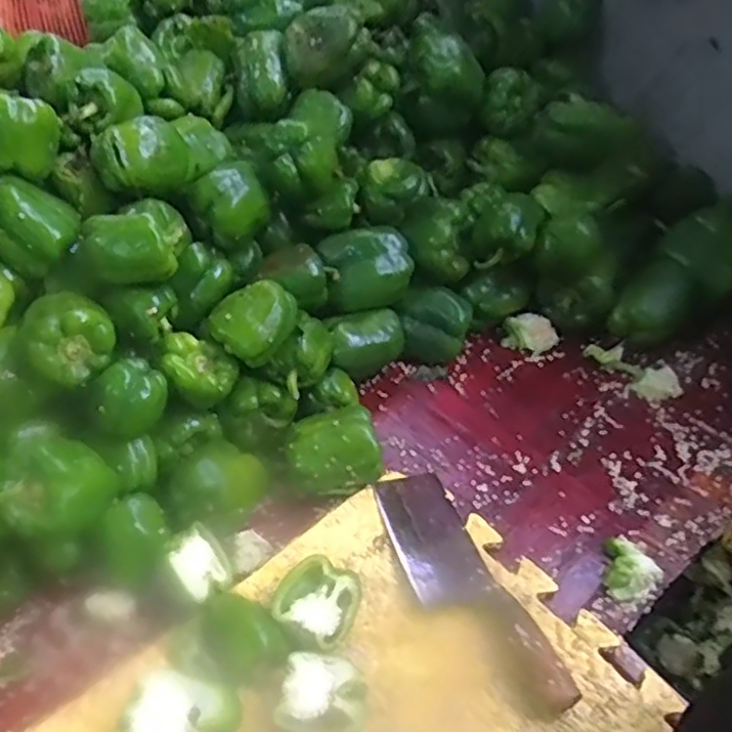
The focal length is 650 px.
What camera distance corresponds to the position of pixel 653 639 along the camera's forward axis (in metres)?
0.681

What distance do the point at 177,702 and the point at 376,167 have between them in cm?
53.0

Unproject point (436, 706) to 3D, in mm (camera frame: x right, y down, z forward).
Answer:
(51, 247, 461)

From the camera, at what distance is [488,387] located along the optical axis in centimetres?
70.9

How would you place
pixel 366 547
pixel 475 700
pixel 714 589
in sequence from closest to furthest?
pixel 475 700
pixel 366 547
pixel 714 589

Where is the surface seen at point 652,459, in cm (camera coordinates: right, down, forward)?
(25.8, 8.9, 64.0)

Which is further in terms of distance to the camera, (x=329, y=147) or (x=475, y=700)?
(x=329, y=147)

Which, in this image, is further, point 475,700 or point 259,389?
point 259,389

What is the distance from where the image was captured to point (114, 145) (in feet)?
1.816

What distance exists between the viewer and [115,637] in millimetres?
483

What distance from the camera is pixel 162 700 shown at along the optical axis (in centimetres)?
41.7

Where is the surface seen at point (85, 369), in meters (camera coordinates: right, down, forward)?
(-0.233, 0.002, 0.516)

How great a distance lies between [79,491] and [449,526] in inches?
12.09

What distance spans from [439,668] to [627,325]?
0.418 m

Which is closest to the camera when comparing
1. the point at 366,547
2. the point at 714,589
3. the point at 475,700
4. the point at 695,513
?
the point at 475,700

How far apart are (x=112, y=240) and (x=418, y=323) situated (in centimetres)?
32.5

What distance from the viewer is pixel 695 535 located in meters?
0.581

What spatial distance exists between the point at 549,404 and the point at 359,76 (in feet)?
1.226

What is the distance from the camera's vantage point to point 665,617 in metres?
0.696

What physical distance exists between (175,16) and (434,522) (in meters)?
0.601

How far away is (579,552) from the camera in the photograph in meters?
0.567

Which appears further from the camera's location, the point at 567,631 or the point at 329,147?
the point at 329,147

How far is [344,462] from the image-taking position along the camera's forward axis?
568 millimetres
